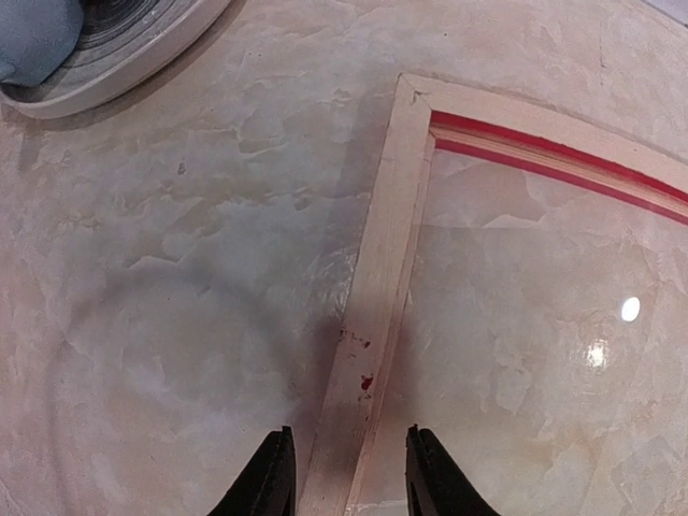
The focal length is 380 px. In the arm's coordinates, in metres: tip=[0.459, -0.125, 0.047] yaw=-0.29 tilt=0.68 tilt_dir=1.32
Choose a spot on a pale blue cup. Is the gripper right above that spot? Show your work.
Pale blue cup: at (44, 48)
Going straight down, the gripper lands at: (351, 430)
Error right in the image ≈ -0.163 m
Error up in the image ≈ 0.177 m
Image right, in the arm's axes = (cos(yaw), sin(yaw)) = (cos(-0.29), sin(-0.29)) = (0.958, -0.286)
Image up, in the arm's axes = (-sin(yaw), cos(yaw)) = (0.286, 0.958)
Move = error right · image right + error up · image up = -0.163 · (0.958, -0.286) + 0.177 · (0.286, 0.958) = (-0.106, 0.216) m
New position = tip + move = (0.459, -0.125) + (-0.106, 0.216) = (0.353, 0.091) m
Distance to move = √((-0.106)² + 0.216²) = 0.241 m
Lined up (within 0.02 m)? 0.241 ≥ 0.02, so no
